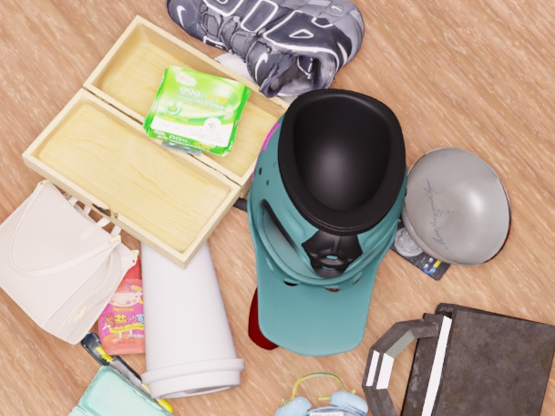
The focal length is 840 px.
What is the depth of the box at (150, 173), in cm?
104.7
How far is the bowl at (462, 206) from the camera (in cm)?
101.2
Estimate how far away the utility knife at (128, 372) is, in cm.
112.0
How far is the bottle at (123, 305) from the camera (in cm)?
110.2
